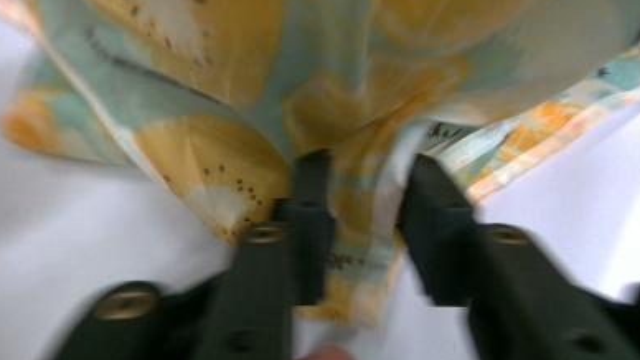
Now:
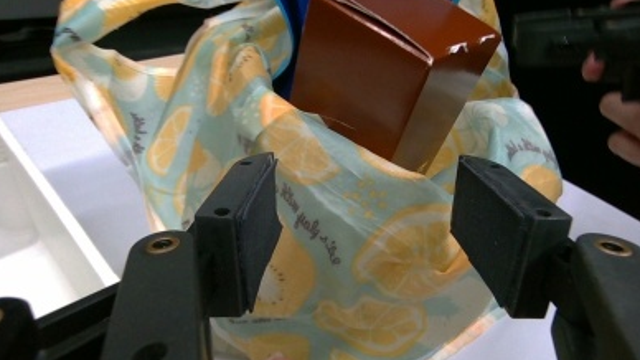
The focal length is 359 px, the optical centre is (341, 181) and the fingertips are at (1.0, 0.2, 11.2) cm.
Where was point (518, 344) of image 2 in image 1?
[614, 162]
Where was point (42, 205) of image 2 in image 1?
out of view
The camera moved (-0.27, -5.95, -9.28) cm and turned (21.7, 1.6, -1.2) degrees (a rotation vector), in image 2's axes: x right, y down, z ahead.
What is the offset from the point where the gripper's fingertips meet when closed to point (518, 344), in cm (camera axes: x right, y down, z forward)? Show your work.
Match in image 1: (614, 162)
Lens distortion: small
Without the rotation = (614, 162) rotated by (-21.7, -1.6, 1.2) degrees = (612, 307)
Shift in x = 612 − 518 = 94 px
Pixels from centre = 612 − 341 = 271 px
Depth = (focal length × move right − pixels from centre × move ahead) / shift = (359 × (-0.27) − 271 × (-9.28)) / 94 = (-96.93 − (-2514.88)) / 94 = 2417.95 / 94 = 25.7 cm
Right of the camera ≈ 12.9 cm
Down from the camera ≈ 11.7 cm
Offset = (right, down, depth) − fingertips = (12.9, 11.7, 25.7) − (1.0, 0.2, 11.2) = (11.9, 11.5, 14.5) cm
Between the fingers? no
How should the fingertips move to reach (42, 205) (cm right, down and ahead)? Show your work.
Match in image 1: out of view, so can't triangulate
Estimated depth ≈ 18.1 cm
Right of the camera ≈ -15.3 cm
Down from the camera ≈ 1.2 cm
Offset = (right, down, depth) − fingertips = (-15.3, 1.2, 18.1) − (1.0, 0.2, 11.2) = (-16.3, 1.0, 6.9) cm
Between the fingers? no
